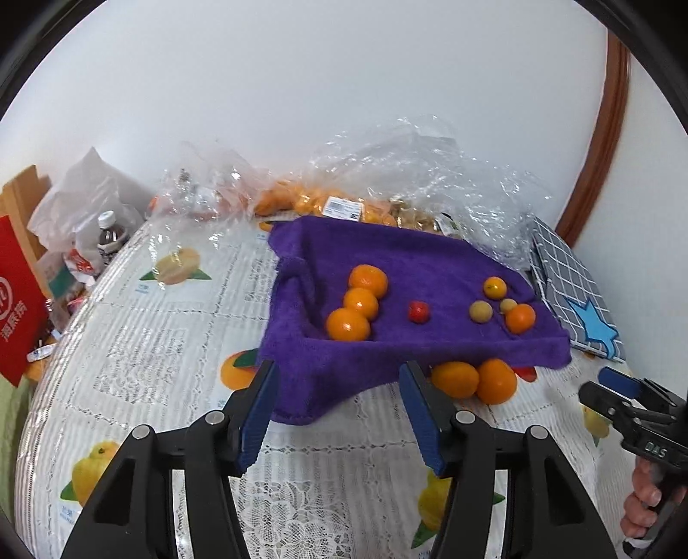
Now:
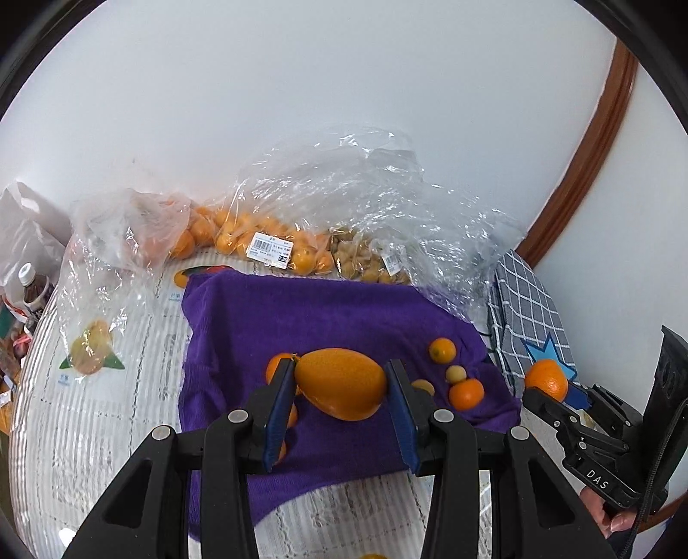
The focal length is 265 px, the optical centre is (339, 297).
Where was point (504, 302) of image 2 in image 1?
[544, 261]
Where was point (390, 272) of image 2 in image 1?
[444, 232]
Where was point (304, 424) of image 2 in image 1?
[383, 324]
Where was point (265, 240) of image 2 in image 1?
[338, 202]
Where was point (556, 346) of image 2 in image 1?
[596, 308]
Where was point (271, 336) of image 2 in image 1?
[349, 263]
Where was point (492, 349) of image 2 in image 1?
[538, 298]
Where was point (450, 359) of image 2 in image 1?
[502, 294]
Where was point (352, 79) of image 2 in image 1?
[399, 79]
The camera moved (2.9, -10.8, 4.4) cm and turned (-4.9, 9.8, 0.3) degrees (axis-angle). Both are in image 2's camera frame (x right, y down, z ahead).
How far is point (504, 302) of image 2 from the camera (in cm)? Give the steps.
Match in image 1: (544, 261)
Lens distortion: too large to triangulate
Depth by eye ≈ 37.6 cm
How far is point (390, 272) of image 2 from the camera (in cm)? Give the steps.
Match in image 1: (444, 232)
Lens distortion: too large to triangulate
Depth by eye ≈ 37.3 cm
